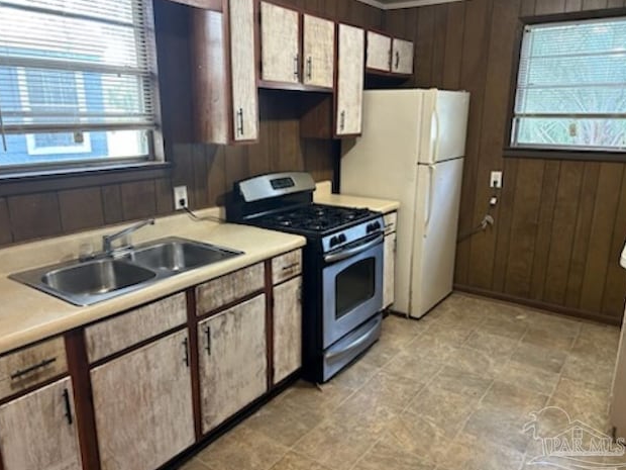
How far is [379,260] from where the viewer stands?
306 cm

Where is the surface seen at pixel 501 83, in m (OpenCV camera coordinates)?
(1.42, -1.14, 3.57)

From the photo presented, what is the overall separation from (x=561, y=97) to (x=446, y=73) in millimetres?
873

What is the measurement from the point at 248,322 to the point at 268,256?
1.06 feet

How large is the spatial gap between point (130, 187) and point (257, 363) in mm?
1053

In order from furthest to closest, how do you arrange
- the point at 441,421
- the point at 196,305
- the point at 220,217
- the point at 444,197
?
the point at 444,197 → the point at 220,217 → the point at 441,421 → the point at 196,305

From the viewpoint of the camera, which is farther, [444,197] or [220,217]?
[444,197]

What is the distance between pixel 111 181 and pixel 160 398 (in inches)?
40.0

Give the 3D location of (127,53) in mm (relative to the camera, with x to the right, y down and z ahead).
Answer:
(-888, -871, 2280)

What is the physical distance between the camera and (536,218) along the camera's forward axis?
11.9 ft

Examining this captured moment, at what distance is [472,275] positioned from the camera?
400 centimetres

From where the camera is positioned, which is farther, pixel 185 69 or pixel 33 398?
pixel 185 69

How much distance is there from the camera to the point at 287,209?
308 cm

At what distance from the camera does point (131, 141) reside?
239cm

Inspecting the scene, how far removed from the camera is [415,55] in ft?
12.9

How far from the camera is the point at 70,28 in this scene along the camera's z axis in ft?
6.75

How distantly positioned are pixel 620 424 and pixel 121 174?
2.61 meters

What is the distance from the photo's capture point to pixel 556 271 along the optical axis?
361 centimetres

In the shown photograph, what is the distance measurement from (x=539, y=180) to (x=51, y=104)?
320cm

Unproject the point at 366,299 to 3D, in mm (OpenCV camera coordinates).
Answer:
(332, 405, 2971)

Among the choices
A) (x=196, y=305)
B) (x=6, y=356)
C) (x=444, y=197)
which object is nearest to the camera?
(x=6, y=356)

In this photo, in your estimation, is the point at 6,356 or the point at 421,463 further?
the point at 421,463

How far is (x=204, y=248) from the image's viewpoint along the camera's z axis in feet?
7.54
